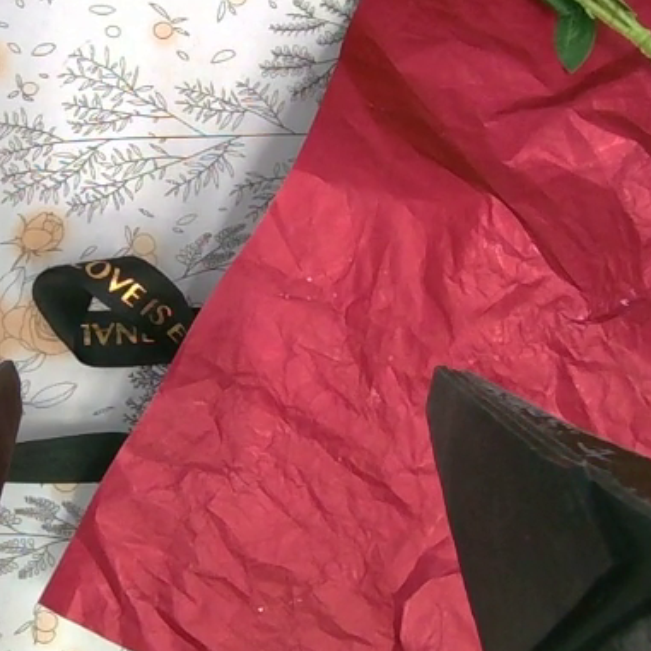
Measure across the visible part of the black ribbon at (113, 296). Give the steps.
Physical span ≈ 4.5 cm
Edges: (111, 259), (119, 366)
Span in pixels = sqrt((119 - 111)^2 + (366 - 259)^2) = 107 px
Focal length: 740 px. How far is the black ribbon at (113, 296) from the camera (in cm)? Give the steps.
Depth = focal length * physical span / span in pixels = 740 * 4.5 / 107 = 31.1 cm
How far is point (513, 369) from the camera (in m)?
0.32
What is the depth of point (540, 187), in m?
0.33
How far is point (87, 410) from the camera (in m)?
0.32
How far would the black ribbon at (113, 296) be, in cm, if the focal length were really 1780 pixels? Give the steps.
Depth = focal length * physical span / span in pixels = 1780 * 4.5 / 107 = 74.9 cm
